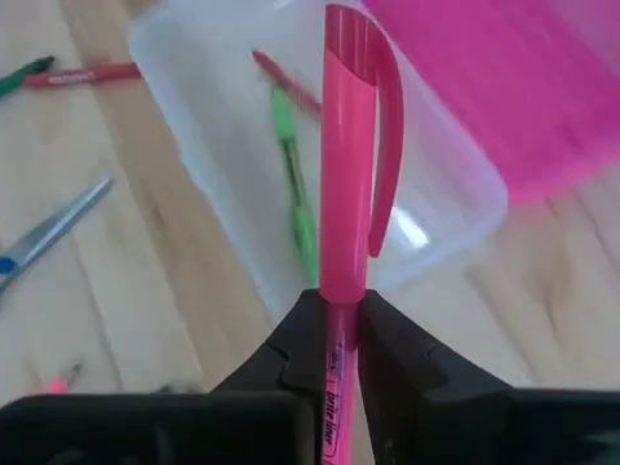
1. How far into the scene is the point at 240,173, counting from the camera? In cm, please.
25.7 cm from the camera.
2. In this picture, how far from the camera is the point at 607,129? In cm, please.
I'd say 25.7 cm.
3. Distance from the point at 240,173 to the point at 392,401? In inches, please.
roughly 8.1 in
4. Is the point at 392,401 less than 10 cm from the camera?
yes
